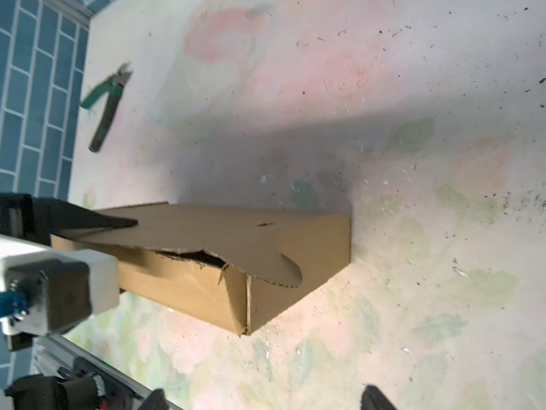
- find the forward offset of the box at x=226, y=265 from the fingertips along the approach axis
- about 7.5 cm
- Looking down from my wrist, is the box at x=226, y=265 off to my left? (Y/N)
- Y
